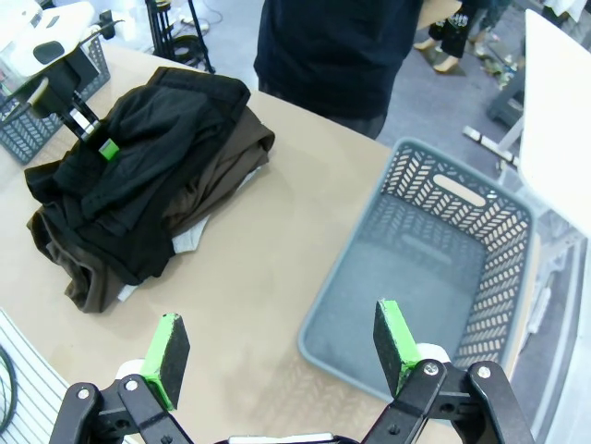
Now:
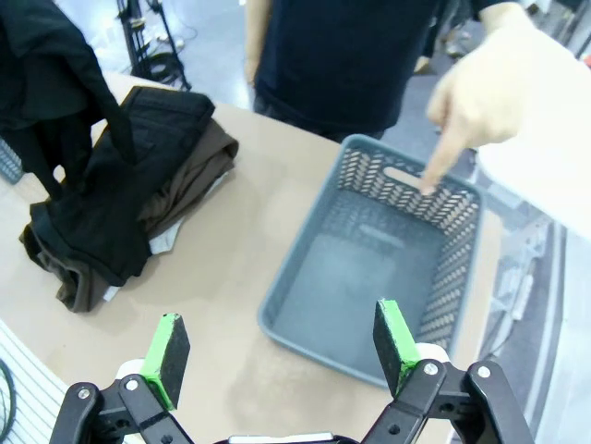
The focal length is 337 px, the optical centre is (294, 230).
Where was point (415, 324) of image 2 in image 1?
[452, 344]
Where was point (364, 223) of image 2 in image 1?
[406, 232]
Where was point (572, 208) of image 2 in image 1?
out of view
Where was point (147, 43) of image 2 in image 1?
[171, 25]
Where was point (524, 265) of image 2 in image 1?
[544, 277]
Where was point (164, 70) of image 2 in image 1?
[188, 53]
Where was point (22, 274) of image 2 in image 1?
[29, 264]
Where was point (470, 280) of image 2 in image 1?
[519, 306]
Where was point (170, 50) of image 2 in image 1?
[194, 33]
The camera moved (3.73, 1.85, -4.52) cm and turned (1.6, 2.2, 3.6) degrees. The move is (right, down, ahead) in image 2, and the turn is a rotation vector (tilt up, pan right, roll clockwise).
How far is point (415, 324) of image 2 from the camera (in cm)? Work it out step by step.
In image 1: (452, 344)
Lens distortion: too large to triangulate
Estimated depth ~ 47.2 cm
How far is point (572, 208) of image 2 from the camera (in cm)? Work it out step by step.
In image 1: out of view, so can't triangulate
Estimated depth ~ 60.9 cm
